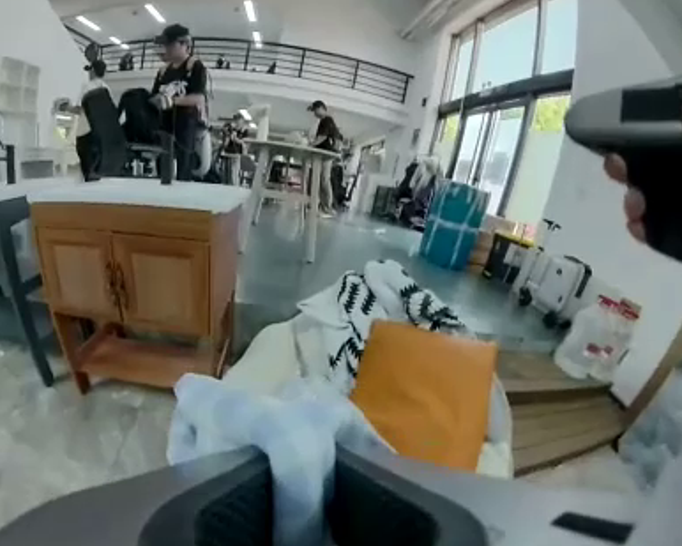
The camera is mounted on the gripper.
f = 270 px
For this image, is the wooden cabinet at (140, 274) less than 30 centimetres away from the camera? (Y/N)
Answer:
N
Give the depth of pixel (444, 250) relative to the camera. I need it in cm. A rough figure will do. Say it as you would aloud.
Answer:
two hundred ninety-four centimetres
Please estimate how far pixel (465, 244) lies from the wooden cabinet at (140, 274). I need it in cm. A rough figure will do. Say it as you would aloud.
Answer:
two hundred ninety-seven centimetres
